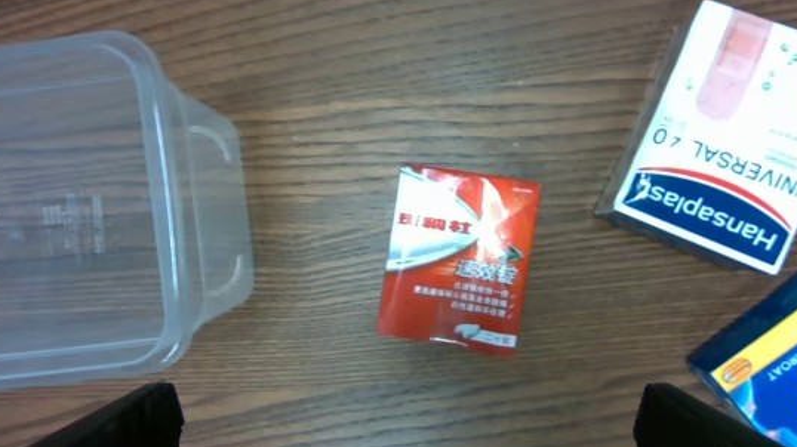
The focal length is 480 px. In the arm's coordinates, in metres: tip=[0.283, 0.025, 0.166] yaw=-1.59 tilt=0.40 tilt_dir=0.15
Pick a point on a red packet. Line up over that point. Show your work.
Red packet: at (459, 259)
Where the gripper would land: (424, 295)
Error right in the image ≈ 0.018 m
Error up in the image ≈ 0.018 m
Image right, in the arm's axes = (cos(yaw), sin(yaw)) = (cos(-1.59), sin(-1.59)) = (-0.019, -1.000)
Image up, in the arm's axes = (-sin(yaw), cos(yaw)) = (1.000, -0.019)
Move = error right × image right + error up × image up = 0.018 × (-0.019, -1.000) + 0.018 × (1.000, -0.019) = (0.018, -0.018) m
Goal = tip + move = (0.283, 0.025) + (0.018, -0.018) = (0.301, 0.007) m
Distance to move = √(0.018² + (-0.018)²) = 0.025 m
Lined up before moving (within 0.02 m)? 0.025 ≥ 0.02, so no
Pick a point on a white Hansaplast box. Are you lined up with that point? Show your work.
White Hansaplast box: at (723, 139)
Where the gripper would land: (424, 295)
Error right in the image ≈ 0.138 m
Error up in the image ≈ 0.075 m
Image right, in the arm's axes = (cos(yaw), sin(yaw)) = (cos(-1.59), sin(-1.59)) = (-0.019, -1.000)
Image up, in the arm's axes = (-sin(yaw), cos(yaw)) = (1.000, -0.019)
Move = error right × image right + error up × image up = 0.138 × (-0.019, -1.000) + 0.075 × (1.000, -0.019) = (0.072, -0.139) m
Goal = tip + move = (0.283, 0.025) + (0.072, -0.139) = (0.355, -0.114) m
Distance to move = √(0.072² + (-0.139)²) = 0.157 m
Lined up (within 0.02 m)? 0.157 ≥ 0.02, so no
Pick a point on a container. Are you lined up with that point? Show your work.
Container: at (205, 267)
Where the gripper would land: (424, 295)
Error right in the image ≈ -0.097 m
Error up in the image ≈ 0.016 m
Image right, in the arm's axes = (cos(yaw), sin(yaw)) = (cos(-1.59), sin(-1.59)) = (-0.019, -1.000)
Image up, in the arm's axes = (-sin(yaw), cos(yaw)) = (1.000, -0.019)
Move = error right × image right + error up × image up = -0.097 × (-0.019, -1.000) + 0.016 × (1.000, -0.019) = (0.018, 0.097) m
Goal = tip + move = (0.283, 0.025) + (0.018, 0.097) = (0.301, 0.122) m
Distance to move = √(0.018² + 0.097²) = 0.099 m
Lined up (within 0.02 m)? 0.099 ≥ 0.02, so no
